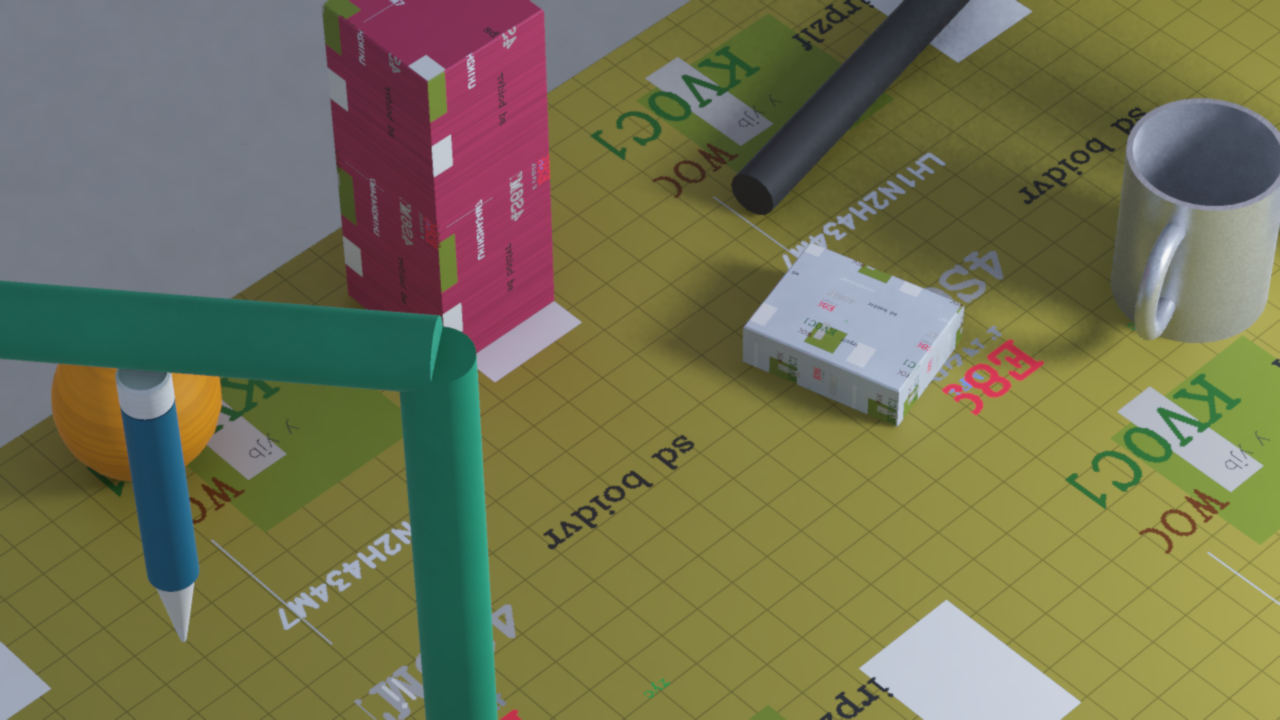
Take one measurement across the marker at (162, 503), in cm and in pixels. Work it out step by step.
Real size ~ 1.7 cm
Opposite edges: (136, 507), (188, 500)
Size in the image = sqrt((188 - 136)**2 + (507 - 500)**2) = 52 px
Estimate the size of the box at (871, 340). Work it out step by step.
Real size ~ 8.7 cm
Opposite edges: (768, 297), (938, 369)
Size in the image = sqrt((938 - 768)**2 + (369 - 297)**2) = 185 px
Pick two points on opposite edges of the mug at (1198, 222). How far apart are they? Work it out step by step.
Real size ~ 11.5 cm
Opposite edges: (1184, 341), (1213, 99)
Size in the image = sqrt((1213 - 1184)**2 + (341 - 99)**2) = 244 px
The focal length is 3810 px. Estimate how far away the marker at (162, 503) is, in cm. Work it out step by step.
Depth = focal length * real size / size in the image = 3810 * 1.7 / 52 = 124.6 cm
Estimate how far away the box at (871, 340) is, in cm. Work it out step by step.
Depth = focal length * real size / size in the image = 3810 * 8.7 / 185 = 179.2 cm
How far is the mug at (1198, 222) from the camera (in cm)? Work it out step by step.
Depth = focal length * real size / size in the image = 3810 * 11.5 / 244 = 179.6 cm
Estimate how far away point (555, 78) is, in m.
2.952
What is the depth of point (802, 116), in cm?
188.8
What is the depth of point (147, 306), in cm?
118.3
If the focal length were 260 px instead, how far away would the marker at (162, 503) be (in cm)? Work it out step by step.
Depth = focal length * real size / size in the image = 260 * 1.7 / 52 = 8.5 cm
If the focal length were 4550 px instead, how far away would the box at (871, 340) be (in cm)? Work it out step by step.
Depth = focal length * real size / size in the image = 4550 * 8.7 / 185 = 214.0 cm
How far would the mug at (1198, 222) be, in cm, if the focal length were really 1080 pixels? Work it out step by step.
Depth = focal length * real size / size in the image = 1080 * 11.5 / 244 = 50.9 cm
